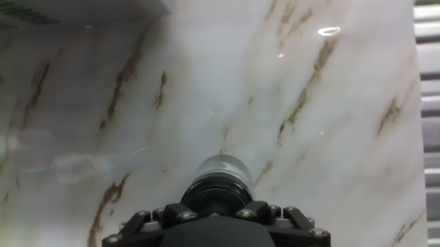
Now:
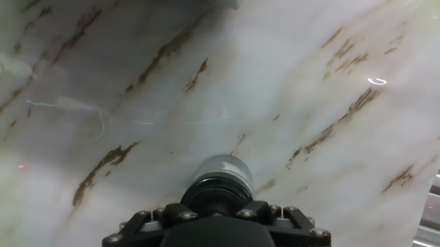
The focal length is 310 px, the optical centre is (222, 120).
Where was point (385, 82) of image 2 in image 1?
[337, 30]
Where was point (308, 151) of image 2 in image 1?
[292, 122]
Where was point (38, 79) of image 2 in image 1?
[15, 149]
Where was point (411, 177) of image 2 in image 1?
[398, 110]
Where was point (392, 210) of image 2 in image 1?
[392, 148]
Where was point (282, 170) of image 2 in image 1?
[274, 148]
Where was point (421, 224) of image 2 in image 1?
[426, 151]
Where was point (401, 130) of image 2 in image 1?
[372, 69]
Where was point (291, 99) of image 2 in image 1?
[257, 78]
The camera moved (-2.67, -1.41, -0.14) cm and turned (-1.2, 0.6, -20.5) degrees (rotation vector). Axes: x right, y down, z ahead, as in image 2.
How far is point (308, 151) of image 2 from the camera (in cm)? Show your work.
Same point in image 1: (292, 122)
Lens distortion: small
With the camera's turn undone = (292, 122) rotated by (1.2, -0.6, 20.5) degrees = (285, 139)
Disparity in x = 285 - 308 = -23 px
Pixels from centre = 285 - 222 = 63 px
Depth = (focal length * move right - pixels from centre * move ahead) / disparity = (310 * (-2.67) - 63 * (-0.14)) / (-23) = (-827.7 - (-8.82)) / (-23) = -818.88 / (-23) = 35.6 cm
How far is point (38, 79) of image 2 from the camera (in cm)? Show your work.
Same point in image 1: (15, 149)
Lens distortion: small
With the camera's turn undone = (15, 149) rotated by (1.2, -0.6, 20.5) degrees = (14, 67)
Disparity in x = 14 - 38 = -24 px
Pixels from centre = 14 - 222 = -208 px
Depth = (focal length * move right - pixels from centre * move ahead) / disparity = (310 * (-2.67) - (-208) * (-0.14)) / (-24) = (-827.7 - 29.12) / (-24) = -856.82 / (-24) = 35.7 cm
